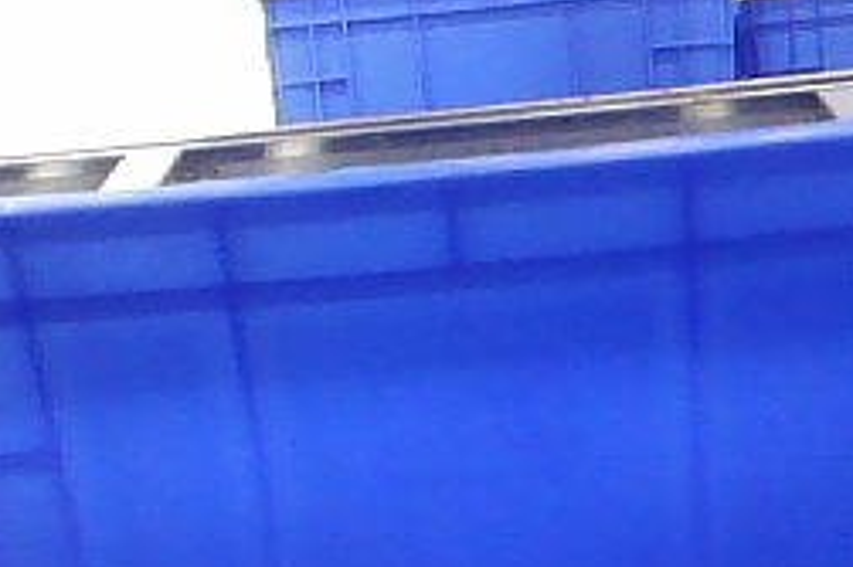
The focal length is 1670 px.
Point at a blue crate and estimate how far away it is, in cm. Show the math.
Location: (623, 22)
Endpoints: (273, 61), (733, 13)
Span in pixels = sqrt((733 - 273)^2 + (61 - 13)^2) = 462 px
Physical span ≈ 41.5 cm
Depth = focal length * physical span / span in pixels = 1670 * 41.5 / 462 = 150.0 cm
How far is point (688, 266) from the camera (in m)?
0.502
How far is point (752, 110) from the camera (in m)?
1.155
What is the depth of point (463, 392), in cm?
52.0
